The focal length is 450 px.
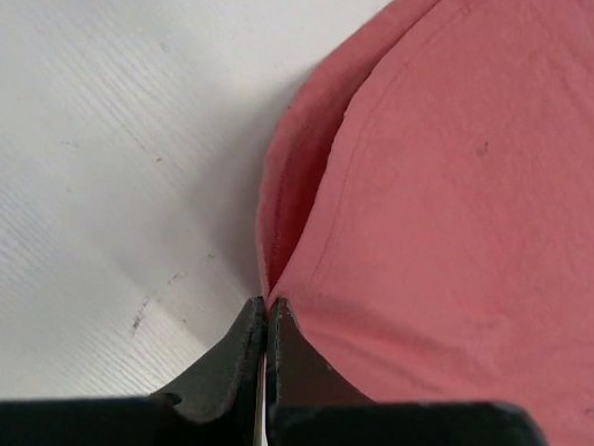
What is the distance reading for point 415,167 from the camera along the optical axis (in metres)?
0.307

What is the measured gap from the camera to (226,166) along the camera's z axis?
0.261 meters

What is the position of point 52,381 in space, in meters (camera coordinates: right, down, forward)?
(-0.129, 0.083, 0.232)

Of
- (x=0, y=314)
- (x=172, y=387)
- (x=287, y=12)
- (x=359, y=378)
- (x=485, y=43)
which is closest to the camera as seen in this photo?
(x=172, y=387)

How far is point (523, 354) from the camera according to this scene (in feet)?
1.163

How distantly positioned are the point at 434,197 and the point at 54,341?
252 millimetres

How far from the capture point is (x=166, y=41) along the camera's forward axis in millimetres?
245

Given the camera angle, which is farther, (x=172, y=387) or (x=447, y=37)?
(x=447, y=37)

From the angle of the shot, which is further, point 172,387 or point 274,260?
point 274,260

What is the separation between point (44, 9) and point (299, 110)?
142 mm

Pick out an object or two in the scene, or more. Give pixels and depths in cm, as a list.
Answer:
- red cloth (472, 183): 32.7 cm

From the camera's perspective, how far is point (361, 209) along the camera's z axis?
291 millimetres

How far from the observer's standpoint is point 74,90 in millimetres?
230

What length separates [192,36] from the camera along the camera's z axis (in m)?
0.250

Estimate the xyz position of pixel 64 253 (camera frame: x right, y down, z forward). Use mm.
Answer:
(-121, 16, 232)

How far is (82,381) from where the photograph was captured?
0.778 feet

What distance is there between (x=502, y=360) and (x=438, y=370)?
0.205 ft

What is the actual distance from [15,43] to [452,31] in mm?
269
